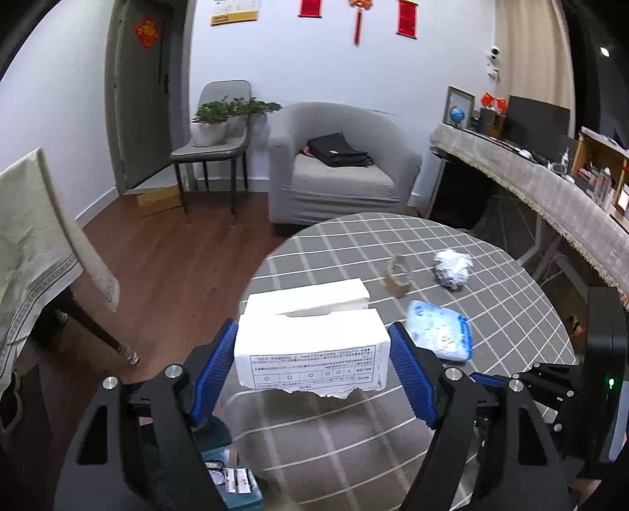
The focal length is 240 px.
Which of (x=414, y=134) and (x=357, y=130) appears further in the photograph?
(x=414, y=134)

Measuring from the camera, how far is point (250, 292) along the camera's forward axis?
252mm

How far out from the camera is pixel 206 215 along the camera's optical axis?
1.400 m

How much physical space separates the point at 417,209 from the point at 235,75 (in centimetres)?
161.5

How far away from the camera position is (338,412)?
159mm

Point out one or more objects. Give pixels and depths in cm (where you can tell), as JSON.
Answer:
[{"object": "torn white cardboard box", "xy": [310, 345], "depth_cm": 10.6}, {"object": "round checked table", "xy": [491, 243]}]

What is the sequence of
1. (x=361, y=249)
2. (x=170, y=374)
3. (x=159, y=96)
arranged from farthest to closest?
(x=159, y=96) → (x=361, y=249) → (x=170, y=374)

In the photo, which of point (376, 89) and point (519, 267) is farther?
point (376, 89)

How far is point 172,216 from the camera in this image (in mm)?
1370

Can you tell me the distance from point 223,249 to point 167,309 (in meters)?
0.427

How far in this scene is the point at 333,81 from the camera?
4.011 ft

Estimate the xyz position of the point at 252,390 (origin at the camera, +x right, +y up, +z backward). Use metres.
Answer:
(-0.047, -0.103, -0.167)

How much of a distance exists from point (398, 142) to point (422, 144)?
24.46 inches

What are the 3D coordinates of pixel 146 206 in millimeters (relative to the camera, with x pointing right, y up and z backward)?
(-1156, 377, -1357)

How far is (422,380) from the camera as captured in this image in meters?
0.073

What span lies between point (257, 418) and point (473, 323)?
25.2cm

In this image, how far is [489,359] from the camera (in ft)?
0.638

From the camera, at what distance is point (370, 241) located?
0.350 m
